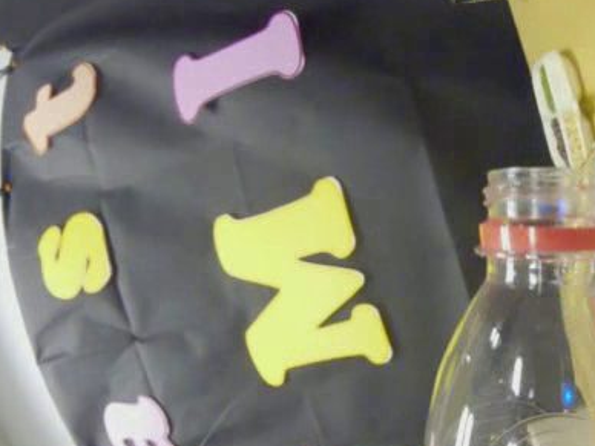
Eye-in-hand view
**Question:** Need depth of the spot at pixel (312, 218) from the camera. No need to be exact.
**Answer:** Looks like 91 cm.

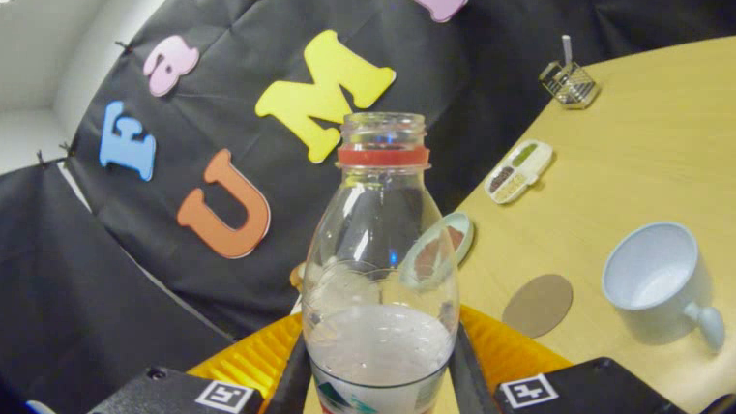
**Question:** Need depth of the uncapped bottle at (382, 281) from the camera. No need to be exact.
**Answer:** Looks like 10 cm.

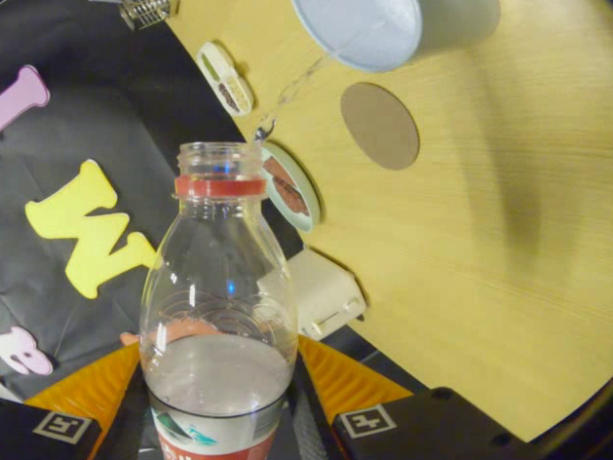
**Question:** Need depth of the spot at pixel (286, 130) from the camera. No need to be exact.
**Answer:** Looks like 50 cm.

